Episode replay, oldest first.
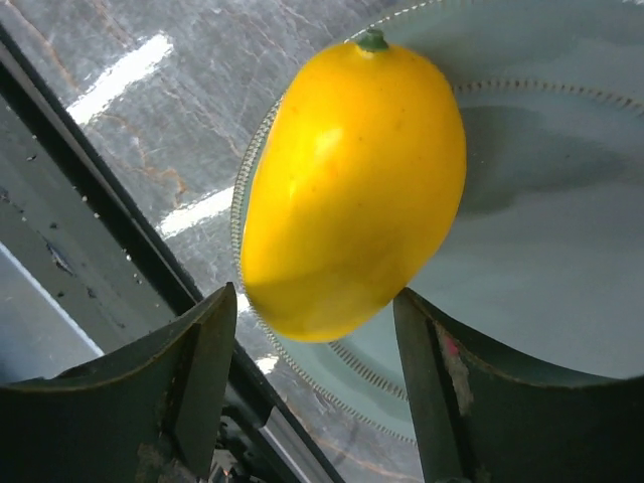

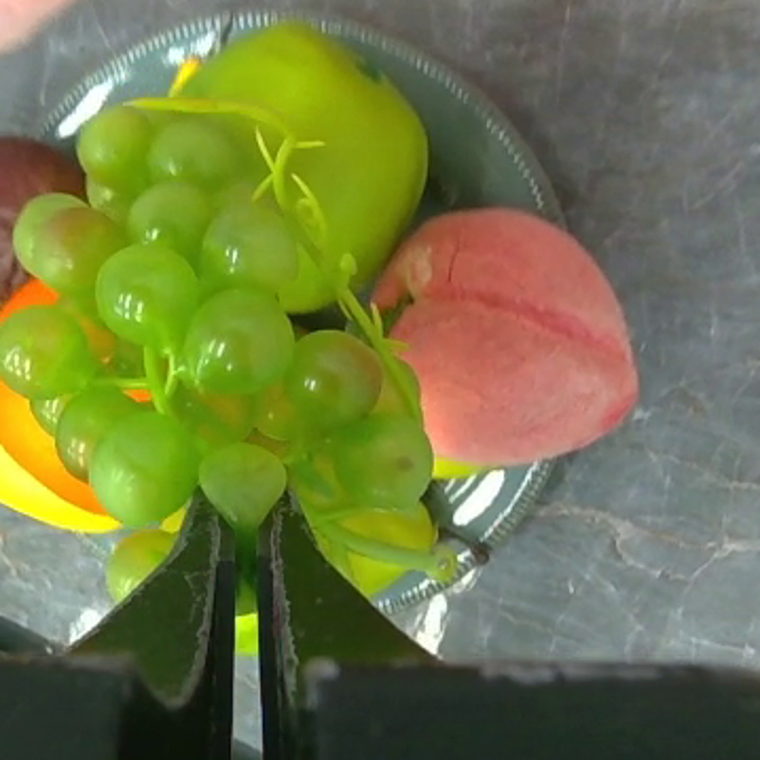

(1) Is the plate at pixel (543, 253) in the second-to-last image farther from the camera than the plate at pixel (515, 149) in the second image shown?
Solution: no
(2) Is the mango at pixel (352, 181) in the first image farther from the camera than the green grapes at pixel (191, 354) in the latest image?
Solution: no
